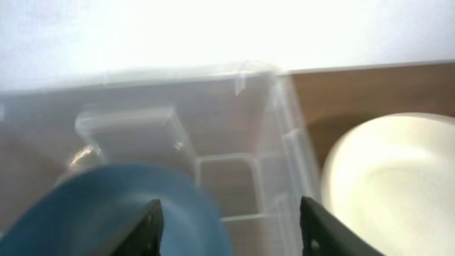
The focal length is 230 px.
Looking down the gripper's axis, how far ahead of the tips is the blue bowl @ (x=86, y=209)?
0.089 meters

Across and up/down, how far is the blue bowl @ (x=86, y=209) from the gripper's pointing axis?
Left by 0.130 meters, down by 0.087 meters

